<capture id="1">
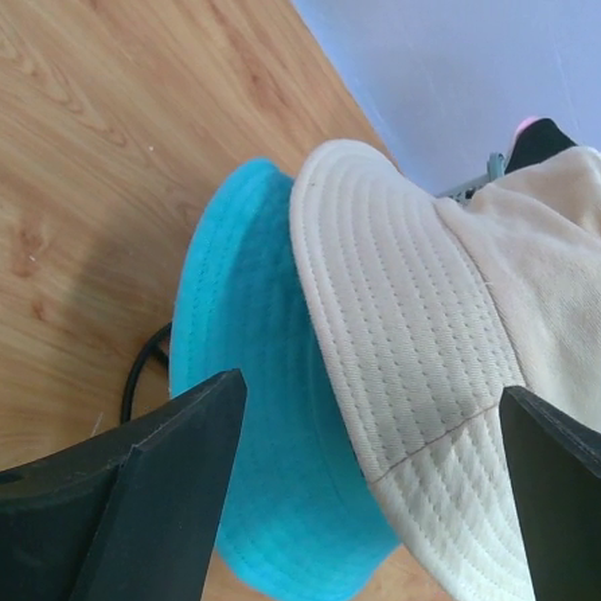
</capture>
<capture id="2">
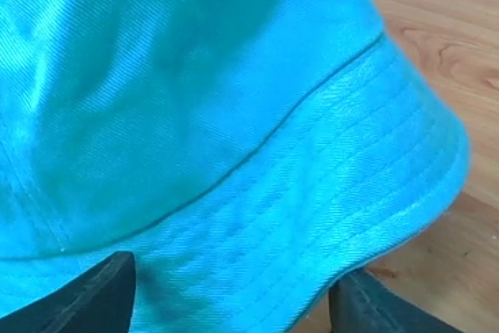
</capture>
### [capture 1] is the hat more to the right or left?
right

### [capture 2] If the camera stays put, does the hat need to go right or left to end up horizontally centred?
right

